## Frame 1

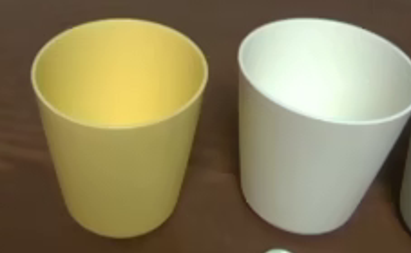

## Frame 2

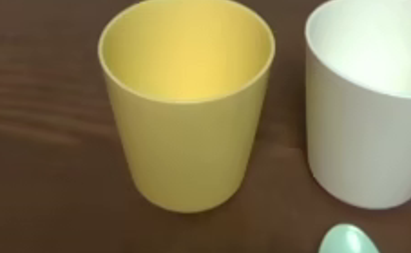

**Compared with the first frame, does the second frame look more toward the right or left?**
left

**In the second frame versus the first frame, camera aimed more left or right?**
left

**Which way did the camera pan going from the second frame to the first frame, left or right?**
right

